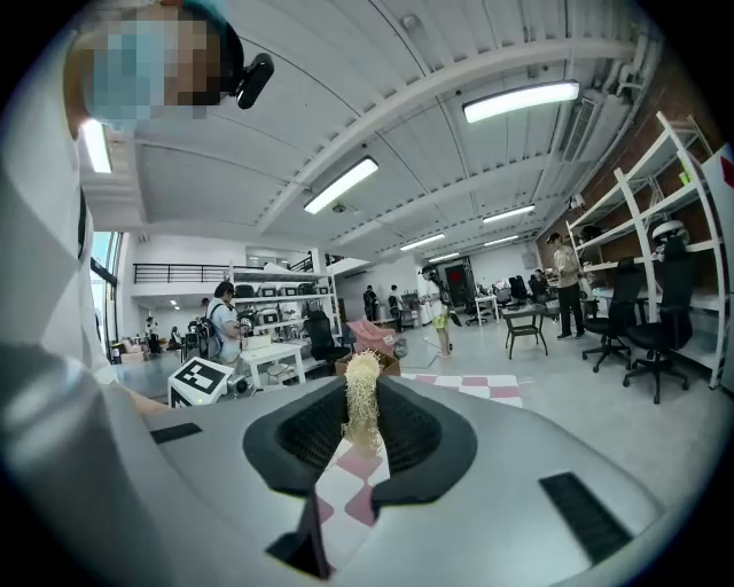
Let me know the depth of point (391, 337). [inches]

115.2 inches

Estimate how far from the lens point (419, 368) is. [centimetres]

252.9 centimetres

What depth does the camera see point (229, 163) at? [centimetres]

143.8 centimetres

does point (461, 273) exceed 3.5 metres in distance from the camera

yes

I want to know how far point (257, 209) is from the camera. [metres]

2.514 metres

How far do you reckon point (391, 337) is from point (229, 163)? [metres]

3.419 metres

